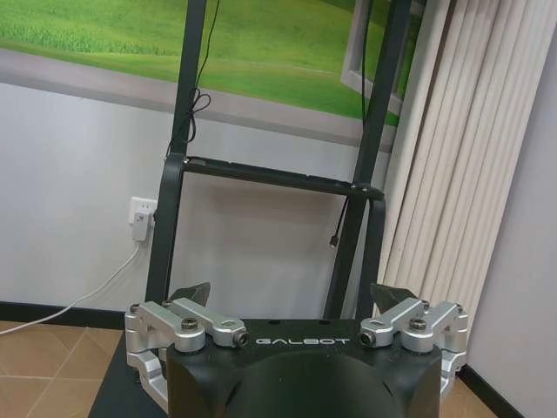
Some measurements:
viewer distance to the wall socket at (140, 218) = 38.3 inches.
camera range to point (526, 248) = 37.8 inches.
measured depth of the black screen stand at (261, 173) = 28.3 inches.
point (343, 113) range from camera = 40.3 inches.
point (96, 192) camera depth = 38.3 inches.
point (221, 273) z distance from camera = 42.5 inches.
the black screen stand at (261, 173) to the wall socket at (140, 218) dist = 17.6 inches.
